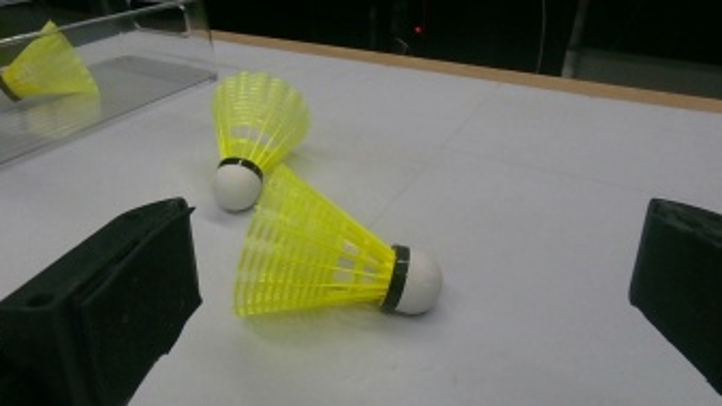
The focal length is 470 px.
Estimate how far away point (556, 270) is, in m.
0.224
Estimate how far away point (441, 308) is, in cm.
20.3
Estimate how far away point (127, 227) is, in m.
0.073
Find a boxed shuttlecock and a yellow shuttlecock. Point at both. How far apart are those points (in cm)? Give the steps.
Boxed shuttlecock: at (48, 63), depth ~ 31.9 cm
Yellow shuttlecock: at (261, 112), depth ~ 27.6 cm
Gap in the image plane ~ 16.4 cm
Depth gap = 31.9 - 27.6 = 4.3 cm
Straight-line distance = sqrt(gap in the image plane**2 + depth gap**2) = sqrt(16.4**2 + 4.3**2) = 17.0 cm
